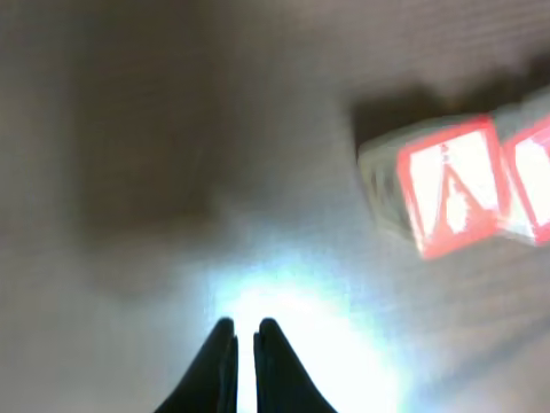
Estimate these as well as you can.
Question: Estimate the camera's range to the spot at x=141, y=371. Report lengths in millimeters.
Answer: ~134 mm

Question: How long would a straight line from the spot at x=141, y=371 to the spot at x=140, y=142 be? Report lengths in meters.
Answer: ~0.084 m

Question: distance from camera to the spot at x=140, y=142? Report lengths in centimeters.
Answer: ~12.1 cm

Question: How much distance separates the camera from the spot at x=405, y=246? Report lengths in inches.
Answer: ~5.7 in

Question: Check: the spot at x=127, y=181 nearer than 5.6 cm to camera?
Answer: no

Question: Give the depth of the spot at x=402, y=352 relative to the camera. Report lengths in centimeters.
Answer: ~15.1 cm

